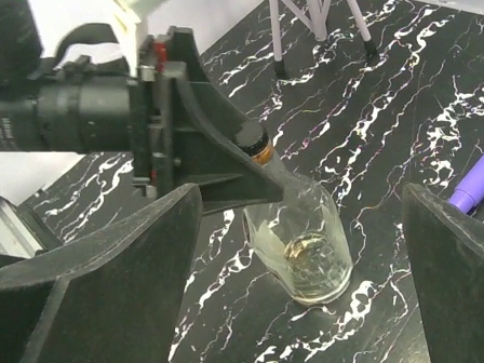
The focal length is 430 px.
Tell me the along-axis distance from the gripper's tips to the black cap.
Answer:
139 mm.
how much left or right till im lined up with the black cap
Answer:
40 mm to the left.
